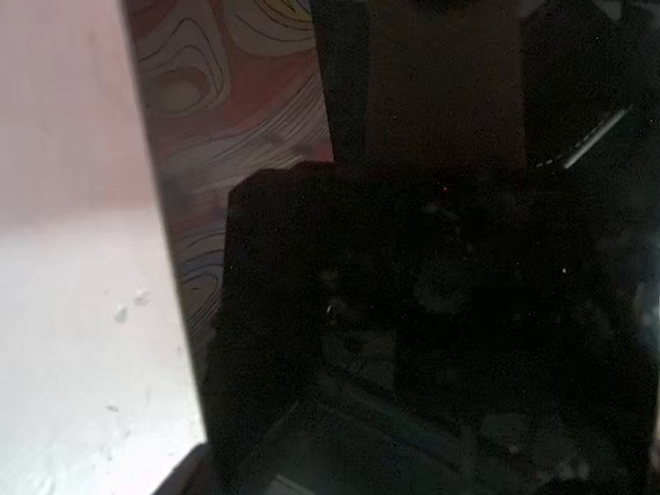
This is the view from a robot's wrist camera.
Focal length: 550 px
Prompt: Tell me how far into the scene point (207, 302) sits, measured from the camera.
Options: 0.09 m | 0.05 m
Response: 0.09 m

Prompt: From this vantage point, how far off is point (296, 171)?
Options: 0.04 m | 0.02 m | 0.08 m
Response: 0.08 m

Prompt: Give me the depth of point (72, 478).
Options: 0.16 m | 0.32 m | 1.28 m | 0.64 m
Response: 0.16 m

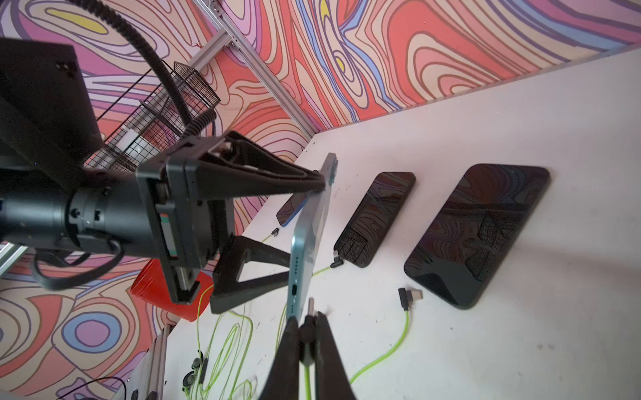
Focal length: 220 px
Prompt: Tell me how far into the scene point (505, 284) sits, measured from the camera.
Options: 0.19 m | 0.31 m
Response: 0.19 m

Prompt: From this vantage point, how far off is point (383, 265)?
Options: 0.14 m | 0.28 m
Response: 0.28 m

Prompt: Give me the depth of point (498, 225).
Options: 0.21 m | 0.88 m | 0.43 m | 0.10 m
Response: 0.21 m

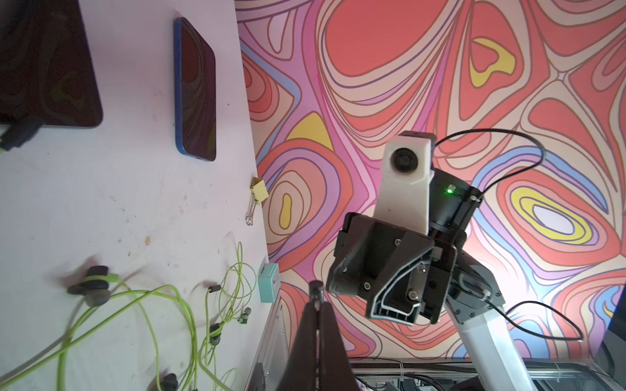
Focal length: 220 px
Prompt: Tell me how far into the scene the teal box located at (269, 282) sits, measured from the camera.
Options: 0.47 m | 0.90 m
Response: 0.47 m

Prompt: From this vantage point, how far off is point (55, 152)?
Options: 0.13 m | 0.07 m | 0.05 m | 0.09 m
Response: 0.13 m

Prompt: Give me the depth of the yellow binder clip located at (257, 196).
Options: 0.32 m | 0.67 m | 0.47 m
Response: 0.47 m

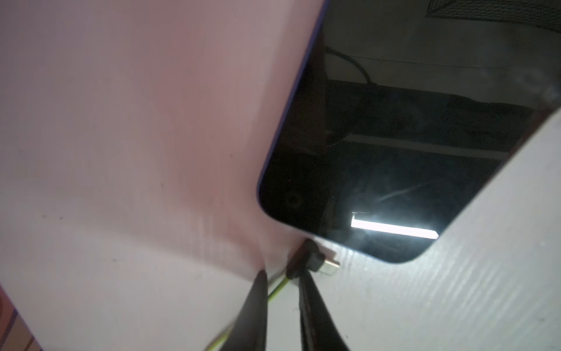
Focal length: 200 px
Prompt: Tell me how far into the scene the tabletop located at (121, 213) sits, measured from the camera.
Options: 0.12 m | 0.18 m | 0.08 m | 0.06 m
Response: 0.08 m

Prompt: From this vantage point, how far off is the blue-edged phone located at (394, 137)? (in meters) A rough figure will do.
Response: 0.06 m

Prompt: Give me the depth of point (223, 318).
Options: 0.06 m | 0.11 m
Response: 0.11 m

